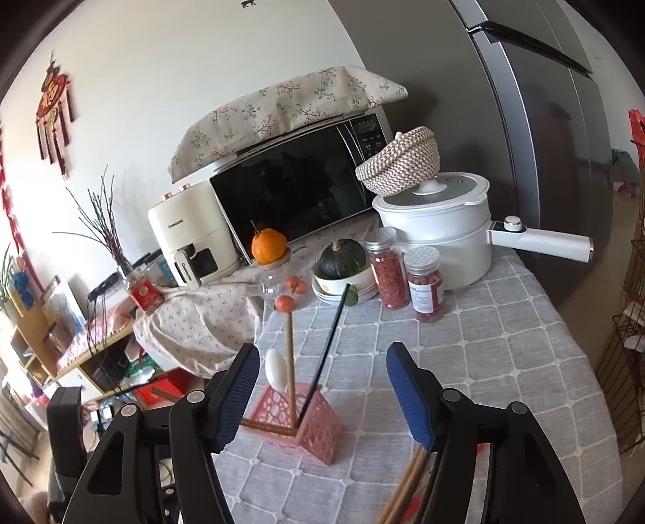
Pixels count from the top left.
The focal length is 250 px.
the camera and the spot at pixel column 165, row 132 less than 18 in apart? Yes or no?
No.

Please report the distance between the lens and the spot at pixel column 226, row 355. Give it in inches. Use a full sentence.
Looking through the camera, the spot at pixel column 226, row 355 is about 28.1 in away.

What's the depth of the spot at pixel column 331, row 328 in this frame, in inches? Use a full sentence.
The spot at pixel column 331, row 328 sits 18.6 in from the camera.

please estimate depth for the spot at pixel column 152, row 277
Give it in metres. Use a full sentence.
The z-distance from the camera to the spot at pixel column 152, row 277 is 0.694 m.

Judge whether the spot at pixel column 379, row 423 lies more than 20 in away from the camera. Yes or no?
No.

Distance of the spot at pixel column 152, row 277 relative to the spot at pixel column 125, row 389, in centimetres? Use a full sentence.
The actual distance between the spot at pixel column 125, row 389 and the spot at pixel column 152, row 277 is close to 57.1 cm.

